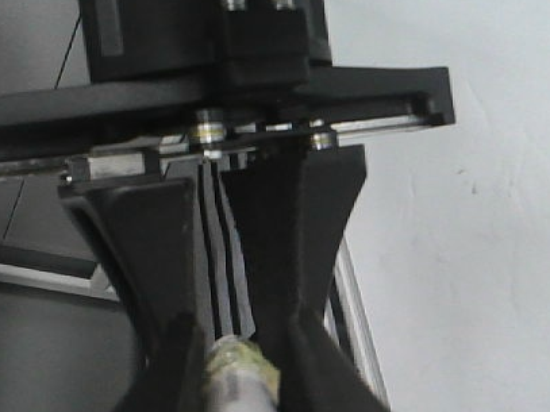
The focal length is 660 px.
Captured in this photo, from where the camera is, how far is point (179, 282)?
6.00 inches

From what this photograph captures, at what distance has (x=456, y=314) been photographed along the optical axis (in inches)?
14.77

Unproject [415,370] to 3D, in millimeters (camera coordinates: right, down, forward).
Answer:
(82, 96, 395)

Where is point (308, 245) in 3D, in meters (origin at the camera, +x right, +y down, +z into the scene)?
(0.009, 0.010, 0.168)

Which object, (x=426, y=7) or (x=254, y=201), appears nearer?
(x=254, y=201)

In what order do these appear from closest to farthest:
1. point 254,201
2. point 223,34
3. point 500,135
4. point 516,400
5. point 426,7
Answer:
point 223,34 < point 254,201 < point 516,400 < point 500,135 < point 426,7

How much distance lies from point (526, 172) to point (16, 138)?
11.15 inches

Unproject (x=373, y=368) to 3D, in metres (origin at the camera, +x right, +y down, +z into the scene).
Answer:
(0.062, 0.102, 0.426)

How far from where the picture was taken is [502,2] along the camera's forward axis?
399mm

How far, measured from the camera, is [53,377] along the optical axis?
46.08 inches

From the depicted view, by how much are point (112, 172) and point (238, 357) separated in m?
0.05

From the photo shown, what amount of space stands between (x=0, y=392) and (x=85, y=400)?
0.469ft

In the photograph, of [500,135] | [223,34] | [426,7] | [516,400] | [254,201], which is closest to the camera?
[223,34]

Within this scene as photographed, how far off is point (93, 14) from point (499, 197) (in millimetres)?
278

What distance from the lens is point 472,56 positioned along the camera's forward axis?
0.41m

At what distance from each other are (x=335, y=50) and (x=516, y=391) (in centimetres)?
34.4

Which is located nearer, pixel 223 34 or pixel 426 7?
pixel 223 34

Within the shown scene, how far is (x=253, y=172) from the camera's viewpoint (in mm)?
181

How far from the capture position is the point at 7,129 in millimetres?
133

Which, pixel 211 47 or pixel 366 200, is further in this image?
pixel 366 200

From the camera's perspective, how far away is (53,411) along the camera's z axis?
1.13 metres

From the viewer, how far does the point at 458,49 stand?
0.42 metres

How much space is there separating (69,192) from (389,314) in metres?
0.32
